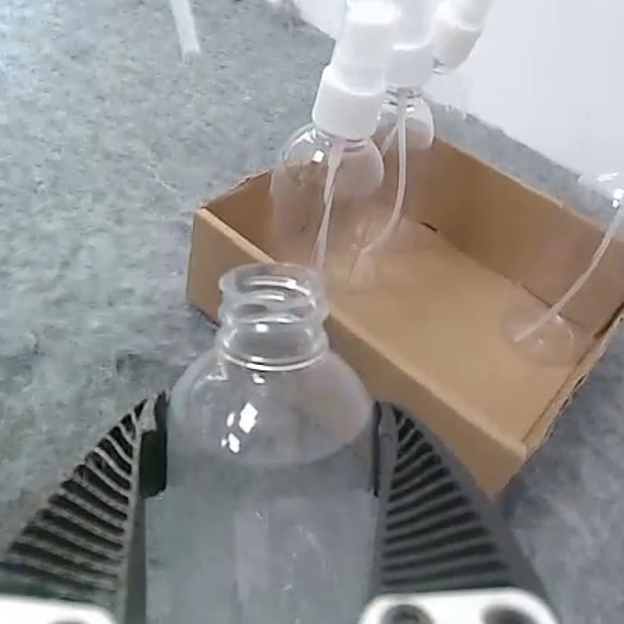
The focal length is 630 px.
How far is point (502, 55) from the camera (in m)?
0.458
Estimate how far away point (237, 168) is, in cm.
38.0
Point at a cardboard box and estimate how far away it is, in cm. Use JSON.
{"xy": [423, 338], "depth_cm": 30.8}
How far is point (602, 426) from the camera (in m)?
0.293
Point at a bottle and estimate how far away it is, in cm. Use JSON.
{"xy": [269, 504], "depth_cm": 12.0}
